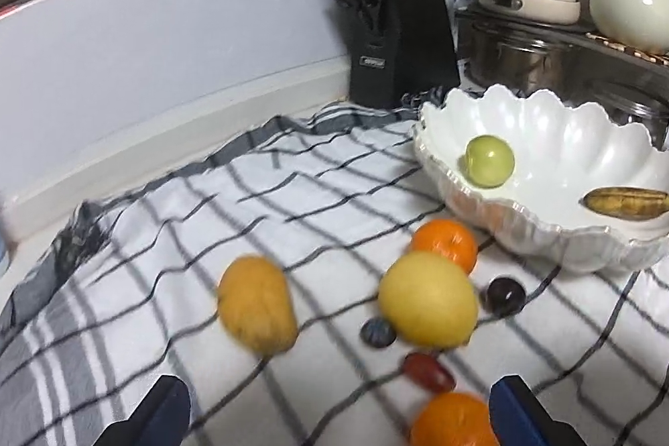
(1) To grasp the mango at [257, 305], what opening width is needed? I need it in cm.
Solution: Close to 4.8 centimeters.
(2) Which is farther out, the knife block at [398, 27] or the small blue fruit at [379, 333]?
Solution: Farther: the knife block
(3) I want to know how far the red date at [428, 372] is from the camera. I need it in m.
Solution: 0.221 meters or so.
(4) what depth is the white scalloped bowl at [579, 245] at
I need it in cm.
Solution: It's 23.3 centimeters away.
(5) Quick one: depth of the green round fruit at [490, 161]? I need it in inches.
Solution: Roughly 13.6 inches from the viewpoint.
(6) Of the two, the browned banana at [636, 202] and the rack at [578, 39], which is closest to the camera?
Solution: The browned banana is nearer the lens.
